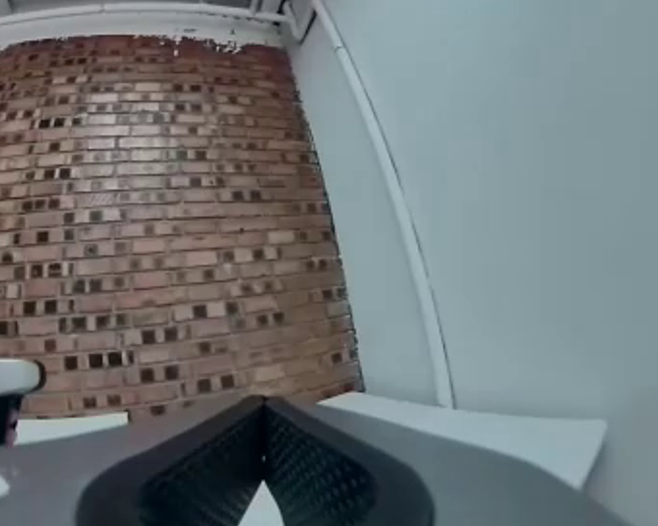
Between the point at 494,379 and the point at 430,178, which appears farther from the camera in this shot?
the point at 430,178

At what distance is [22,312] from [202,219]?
688 mm

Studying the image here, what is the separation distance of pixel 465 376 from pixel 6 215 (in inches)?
58.58

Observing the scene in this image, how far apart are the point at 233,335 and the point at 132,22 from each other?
159.7 cm

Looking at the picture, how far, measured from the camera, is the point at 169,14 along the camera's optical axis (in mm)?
1082

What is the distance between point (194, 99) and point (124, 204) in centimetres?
56.6

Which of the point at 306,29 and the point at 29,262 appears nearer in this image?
the point at 29,262

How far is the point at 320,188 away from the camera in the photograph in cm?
123.5

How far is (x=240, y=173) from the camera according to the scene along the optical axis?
1076 millimetres

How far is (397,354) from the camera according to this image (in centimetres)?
93.4

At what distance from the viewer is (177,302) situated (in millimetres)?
855

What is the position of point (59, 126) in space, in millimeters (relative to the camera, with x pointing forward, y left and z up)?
(756, 1002, 530)

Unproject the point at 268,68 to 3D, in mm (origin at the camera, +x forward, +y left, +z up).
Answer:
(1292, 274, 986)

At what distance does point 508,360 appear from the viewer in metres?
0.615

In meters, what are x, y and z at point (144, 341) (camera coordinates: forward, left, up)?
(0.777, 0.563, -0.252)

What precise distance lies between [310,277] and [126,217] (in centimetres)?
70.0

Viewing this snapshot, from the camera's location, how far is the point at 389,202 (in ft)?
3.009

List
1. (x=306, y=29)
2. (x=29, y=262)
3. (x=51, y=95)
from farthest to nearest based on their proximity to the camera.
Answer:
(x=306, y=29) → (x=51, y=95) → (x=29, y=262)

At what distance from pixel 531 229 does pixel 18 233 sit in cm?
142.1

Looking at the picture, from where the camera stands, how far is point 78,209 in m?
0.752

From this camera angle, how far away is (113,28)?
942mm

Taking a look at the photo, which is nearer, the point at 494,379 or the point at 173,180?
the point at 494,379

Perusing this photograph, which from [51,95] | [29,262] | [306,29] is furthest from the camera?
[306,29]
